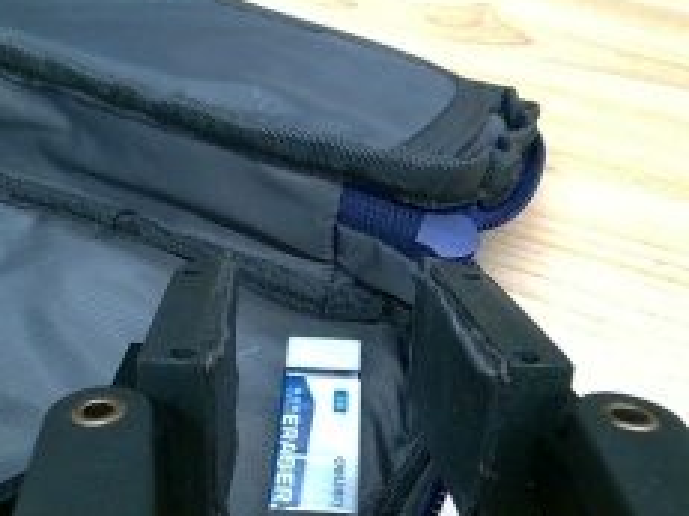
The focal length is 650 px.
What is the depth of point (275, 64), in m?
0.176
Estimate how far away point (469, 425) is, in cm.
8.0
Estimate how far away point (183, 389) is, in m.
0.076
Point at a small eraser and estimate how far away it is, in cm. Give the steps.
Position in the image: (320, 413)
Endpoints: (278, 433), (358, 437)
Size in the image = √((358 - 278)² + (437 - 433)²) = 80 px
Actual size ≈ 1.7 cm
Distance from the camera = focal length · actual size / size in the image = 650 · 1.7 / 80 = 13.8 cm
